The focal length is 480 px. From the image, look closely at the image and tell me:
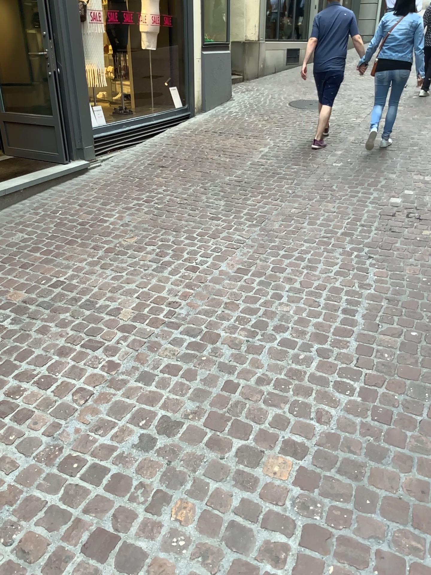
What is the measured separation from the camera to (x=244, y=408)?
2.12 m

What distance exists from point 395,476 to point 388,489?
0.22 ft

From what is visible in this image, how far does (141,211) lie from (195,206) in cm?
48

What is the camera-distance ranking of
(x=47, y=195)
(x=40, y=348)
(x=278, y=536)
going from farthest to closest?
(x=47, y=195) > (x=40, y=348) > (x=278, y=536)

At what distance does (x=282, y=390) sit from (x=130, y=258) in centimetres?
166

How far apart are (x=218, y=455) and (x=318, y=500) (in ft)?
1.36

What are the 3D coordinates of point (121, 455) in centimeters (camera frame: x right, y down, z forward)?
(-37, 70, 191)

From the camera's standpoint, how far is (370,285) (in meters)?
2.99

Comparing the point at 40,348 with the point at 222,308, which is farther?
the point at 222,308

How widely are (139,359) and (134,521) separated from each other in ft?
3.00

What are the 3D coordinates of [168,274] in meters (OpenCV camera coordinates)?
(-0.31, -0.05, 3.20)

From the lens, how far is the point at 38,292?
304 cm

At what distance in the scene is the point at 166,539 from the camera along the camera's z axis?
1.59m

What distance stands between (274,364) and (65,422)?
1.01 metres

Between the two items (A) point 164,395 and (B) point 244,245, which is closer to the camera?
(A) point 164,395

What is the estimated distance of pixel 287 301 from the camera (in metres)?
2.87

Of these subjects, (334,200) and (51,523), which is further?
(334,200)

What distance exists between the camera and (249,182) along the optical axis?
4773 mm

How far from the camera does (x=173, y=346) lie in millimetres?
2541

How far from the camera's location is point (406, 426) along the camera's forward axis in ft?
6.50

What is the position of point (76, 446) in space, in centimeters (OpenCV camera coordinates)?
(-57, 68, 196)

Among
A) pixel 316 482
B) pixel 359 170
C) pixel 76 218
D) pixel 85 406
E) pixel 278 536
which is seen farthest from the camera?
pixel 359 170

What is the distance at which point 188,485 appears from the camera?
1.77m
